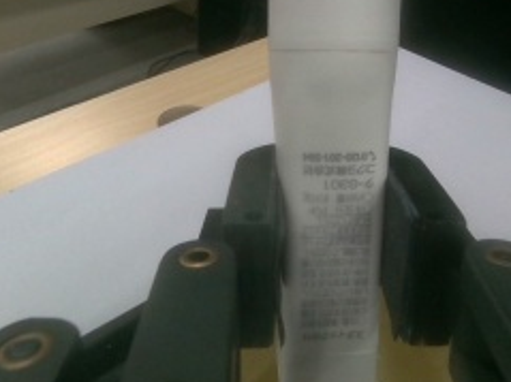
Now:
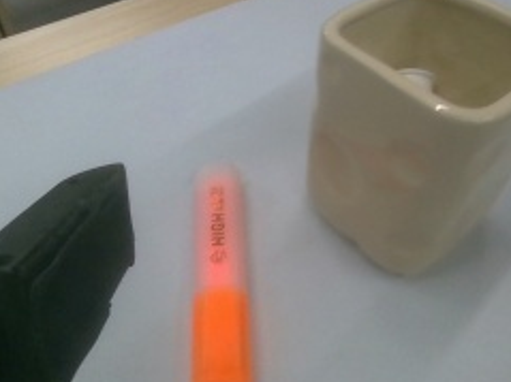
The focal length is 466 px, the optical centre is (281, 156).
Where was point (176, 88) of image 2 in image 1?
[45, 269]
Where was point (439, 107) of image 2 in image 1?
out of view
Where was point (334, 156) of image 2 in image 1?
out of view
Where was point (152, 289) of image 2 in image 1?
out of view
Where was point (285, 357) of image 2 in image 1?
out of view
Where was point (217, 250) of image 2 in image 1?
out of view
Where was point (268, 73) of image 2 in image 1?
[166, 239]
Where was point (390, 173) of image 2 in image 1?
out of view
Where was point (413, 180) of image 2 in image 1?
out of view
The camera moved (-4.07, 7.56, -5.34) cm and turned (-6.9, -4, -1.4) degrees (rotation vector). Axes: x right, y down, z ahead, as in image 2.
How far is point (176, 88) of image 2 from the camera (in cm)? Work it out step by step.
In image 1: (45, 269)
Lens distortion: small
Corrected for the turn = (45, 269) rotated by (6.9, 4, 1.4) degrees = (87, 203)
Disparity in y = 203 - 88 = 115 px
Pixels from centre = 203 - 156 = 47 px
Depth = (focal length * move down - pixels from centre * move ahead) / disparity = (466 * 7.56 - 47 * (-5.34)) / 115 = (3522.96 - (-250.98)) / 115 = 3773.94 / 115 = 32.8 cm
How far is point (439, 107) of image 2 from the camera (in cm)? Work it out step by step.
In image 1: out of view, so can't triangulate
Depth by eye ≈ 15.2 cm
